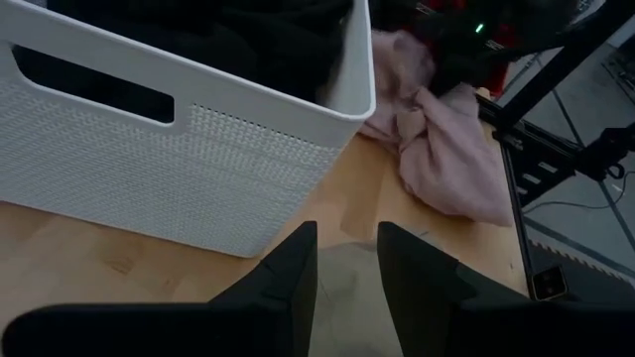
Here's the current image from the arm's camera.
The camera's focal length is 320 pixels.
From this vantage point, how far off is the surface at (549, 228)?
215.4 cm
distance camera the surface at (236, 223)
26.6 cm
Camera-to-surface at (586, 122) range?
324.3 cm
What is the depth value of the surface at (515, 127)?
72.6 cm
